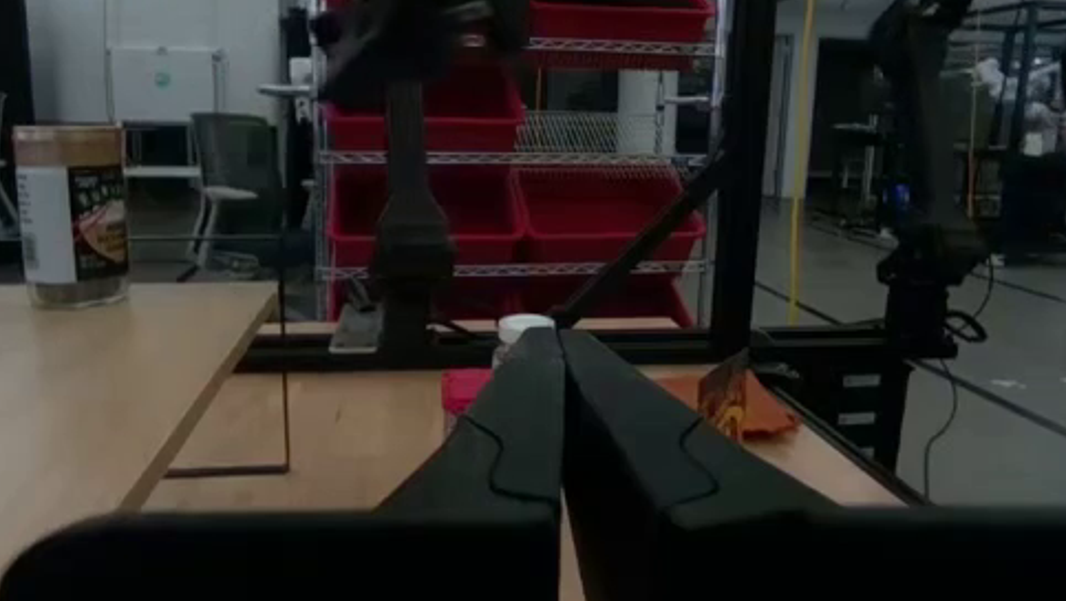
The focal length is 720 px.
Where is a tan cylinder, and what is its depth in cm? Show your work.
Position in the image: (65, 155)
Endpoints: (67, 126), (77, 305)
Size in the image = sqrt((77 - 67)^2 + (305 - 126)^2) = 179 px
Physical size ≈ 10.7 cm
Depth = focal length * physical size / size in the image = 720 * 10.7 / 179 = 43.0 cm
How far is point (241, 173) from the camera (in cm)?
331.0
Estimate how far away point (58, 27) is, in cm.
439.7
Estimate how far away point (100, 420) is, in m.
0.279
